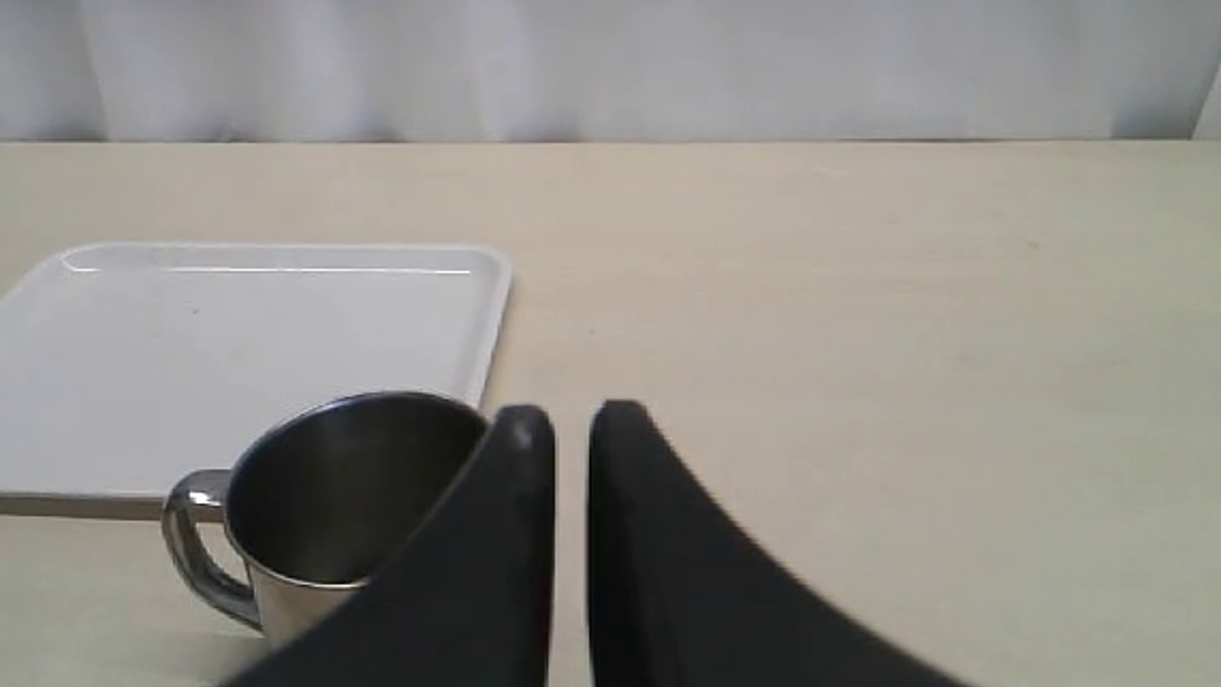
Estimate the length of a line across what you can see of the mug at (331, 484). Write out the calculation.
Real size ≈ 10.1 cm
Edges: (196, 592), (442, 396)
Size in the image = sqrt((442 - 196)^2 + (592 - 396)^2) = 315 px
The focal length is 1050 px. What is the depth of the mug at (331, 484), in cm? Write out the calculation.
Distance from the camera = focal length * real size / size in the image = 1050 * 10.1 / 315 = 33.7 cm
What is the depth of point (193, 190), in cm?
70.3
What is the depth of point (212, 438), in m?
0.469
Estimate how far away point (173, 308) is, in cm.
57.2
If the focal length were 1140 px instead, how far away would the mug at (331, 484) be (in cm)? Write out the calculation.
Distance from the camera = focal length * real size / size in the image = 1140 * 10.1 / 315 = 36.6 cm
